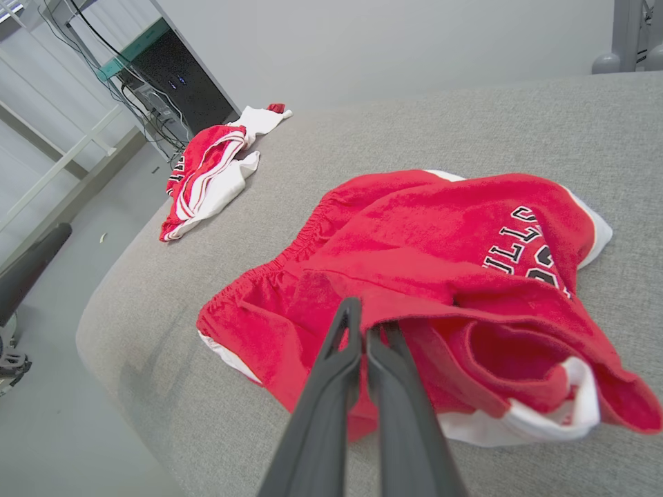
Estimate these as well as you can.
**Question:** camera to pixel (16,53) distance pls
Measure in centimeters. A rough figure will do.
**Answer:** 196cm

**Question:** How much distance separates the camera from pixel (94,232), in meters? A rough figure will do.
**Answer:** 2.01m

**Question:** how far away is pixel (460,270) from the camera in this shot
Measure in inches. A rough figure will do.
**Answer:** 6in

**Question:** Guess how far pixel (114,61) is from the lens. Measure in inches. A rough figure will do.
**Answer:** 56in

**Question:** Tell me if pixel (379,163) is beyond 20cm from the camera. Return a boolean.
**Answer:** true

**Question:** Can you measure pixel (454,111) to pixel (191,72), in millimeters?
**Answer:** 1672mm

